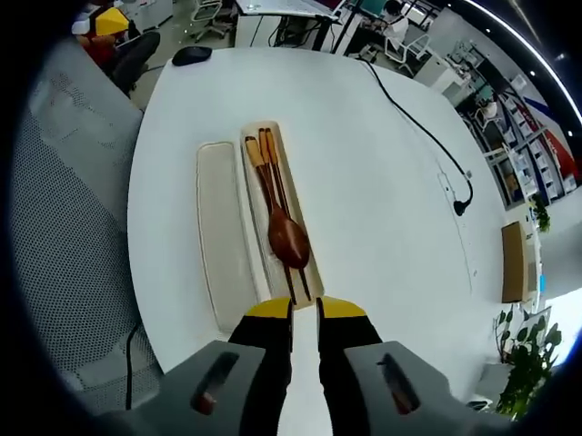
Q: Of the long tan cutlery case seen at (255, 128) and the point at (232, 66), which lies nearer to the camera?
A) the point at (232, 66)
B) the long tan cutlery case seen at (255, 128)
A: B
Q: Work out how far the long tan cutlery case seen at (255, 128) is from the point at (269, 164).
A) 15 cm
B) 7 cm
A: B
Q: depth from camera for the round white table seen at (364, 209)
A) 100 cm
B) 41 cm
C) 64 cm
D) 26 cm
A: D
